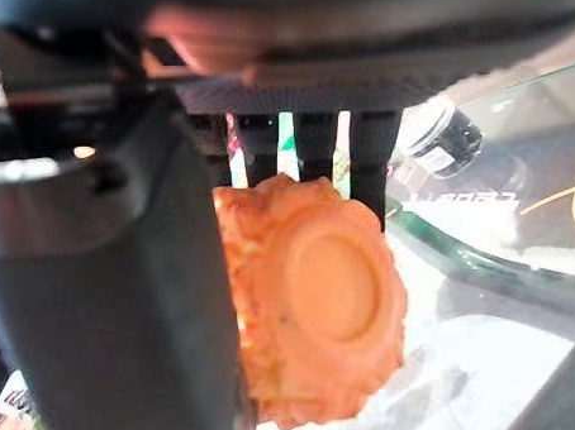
Out of the spot at (9, 213) and the spot at (372, 294), the one further from the camera is the spot at (372, 294).
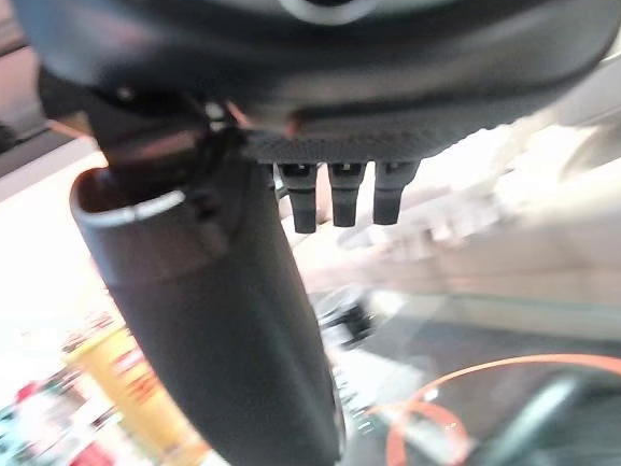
Out of the spot at (525, 437) and the spot at (471, 230), the one further from the camera is the spot at (471, 230).
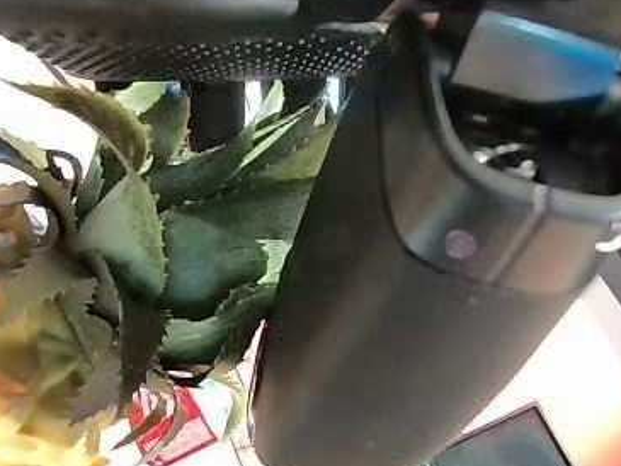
Out of the spot at (208, 34) and the spot at (109, 75), the one further from the camera is the spot at (109, 75).
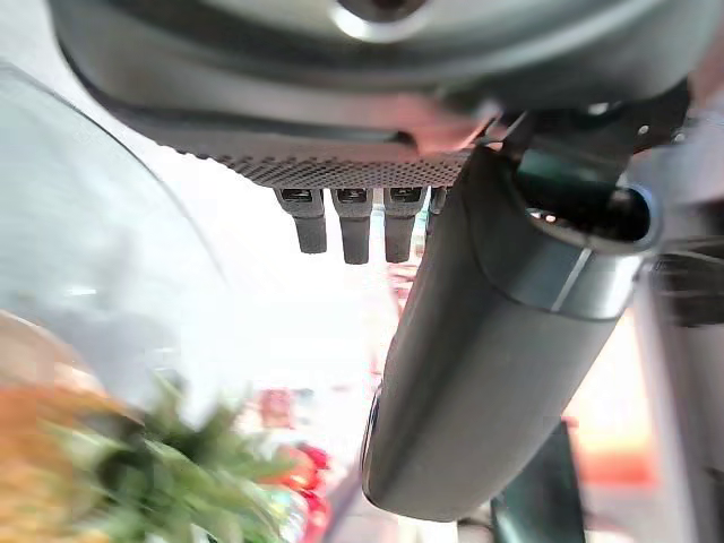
Out of the spot at (542, 199) and the spot at (112, 123), the one further from the camera is the spot at (112, 123).
